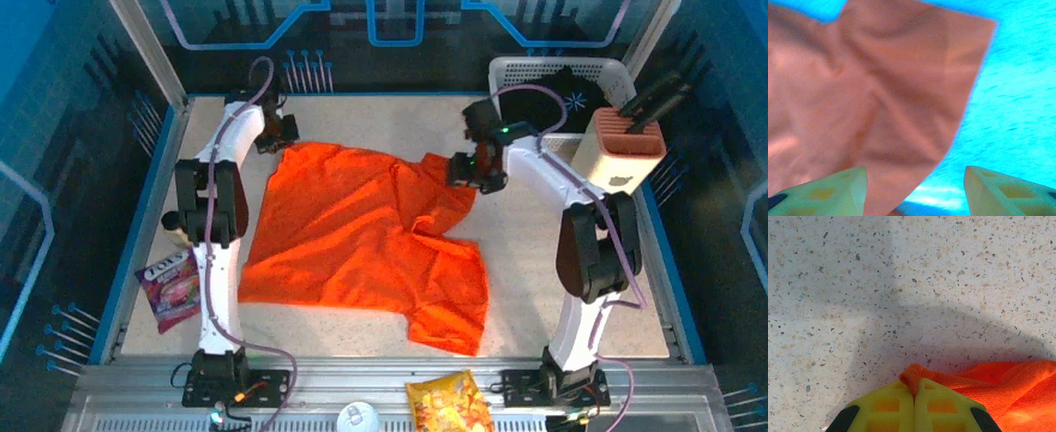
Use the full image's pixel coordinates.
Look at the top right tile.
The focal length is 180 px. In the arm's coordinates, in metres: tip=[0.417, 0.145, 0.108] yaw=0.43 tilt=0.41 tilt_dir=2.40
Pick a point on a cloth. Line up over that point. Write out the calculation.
Cloth: at (880, 89)
Spot straight below the gripper: (929, 135)
Offset right in the image ~ -0.053 m
Offset up in the image ~ 0.048 m
Image right, in the arm's axes = (cos(yaw), sin(yaw)) = (cos(0.43), sin(0.43)) = (0.909, 0.417)
Image up, in the arm's axes = (-sin(yaw), cos(yaw)) = (-0.417, 0.909)
Move = offset right * image right + offset up * image up = -0.053 * (0.909, 0.417) + 0.048 * (-0.417, 0.909) = (-0.068, 0.022) m
Target = tip + move = (0.417, 0.145) + (-0.068, 0.022) = (0.349, 0.167) m
Distance to move = sqrt((-0.068)**2 + 0.022**2) = 0.071 m
Lined up before moving (within 0.02 m)? 0.071 >= 0.02, so no
